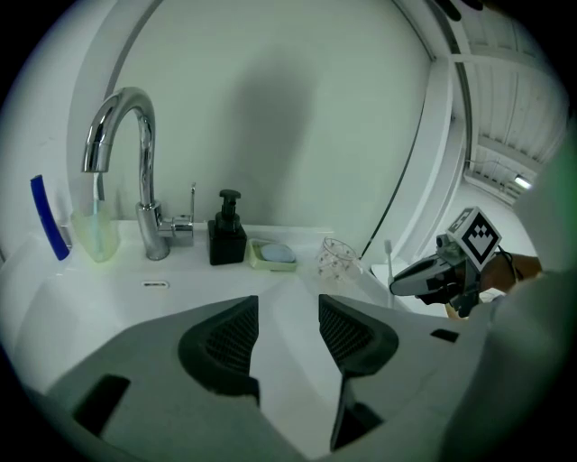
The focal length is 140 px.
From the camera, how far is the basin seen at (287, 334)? Close to 18.2 cm.
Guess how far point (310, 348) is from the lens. Somewhere near 16.8 cm.
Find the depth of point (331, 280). That's 31.0 cm.
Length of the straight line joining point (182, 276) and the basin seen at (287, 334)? Around 20.6 cm.
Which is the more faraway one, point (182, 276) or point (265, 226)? That would be point (265, 226).
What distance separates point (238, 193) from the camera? Its depth is about 22.9 cm.
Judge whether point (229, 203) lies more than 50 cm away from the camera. no
